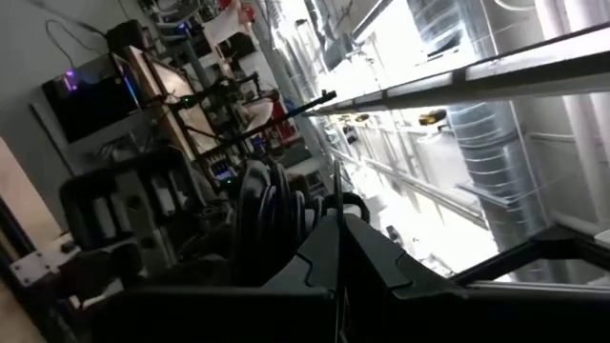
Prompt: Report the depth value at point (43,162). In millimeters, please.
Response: 1857 mm

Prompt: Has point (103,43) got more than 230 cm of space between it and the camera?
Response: yes

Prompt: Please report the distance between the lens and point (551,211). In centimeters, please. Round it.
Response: 238 cm

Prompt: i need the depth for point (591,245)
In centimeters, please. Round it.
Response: 59 cm

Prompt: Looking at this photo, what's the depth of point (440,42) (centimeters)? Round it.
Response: 228 cm

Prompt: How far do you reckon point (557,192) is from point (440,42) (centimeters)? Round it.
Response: 144 cm

